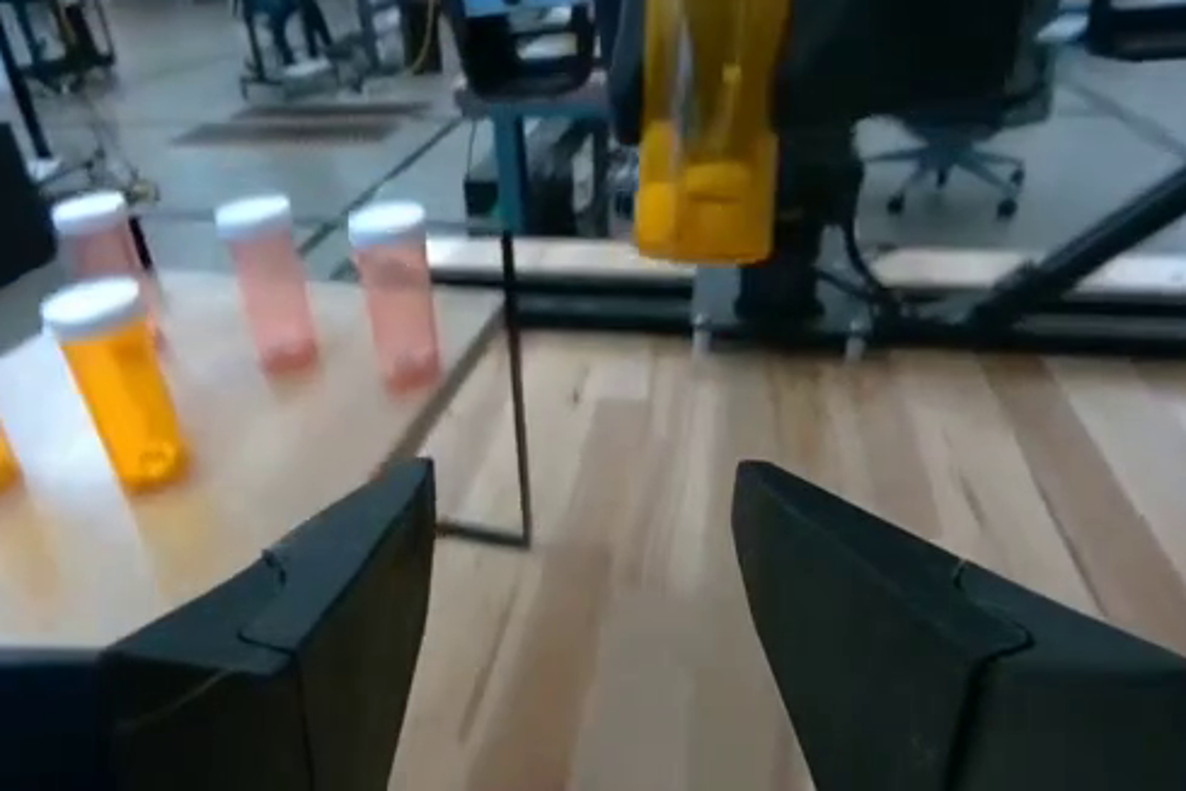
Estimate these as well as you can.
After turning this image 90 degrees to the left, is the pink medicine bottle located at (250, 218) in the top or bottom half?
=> bottom
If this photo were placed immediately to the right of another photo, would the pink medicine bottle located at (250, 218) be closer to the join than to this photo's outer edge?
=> yes
